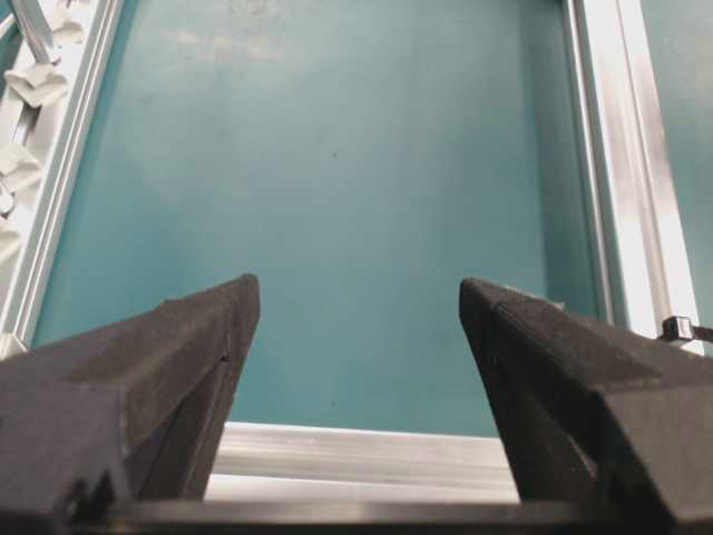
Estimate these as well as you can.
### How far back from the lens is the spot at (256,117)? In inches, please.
13.9

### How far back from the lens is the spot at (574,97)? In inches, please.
14.3

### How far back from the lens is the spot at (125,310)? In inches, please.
11.9

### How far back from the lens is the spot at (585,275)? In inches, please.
12.7

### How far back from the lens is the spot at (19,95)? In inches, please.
12.2

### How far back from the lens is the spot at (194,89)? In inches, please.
14.1

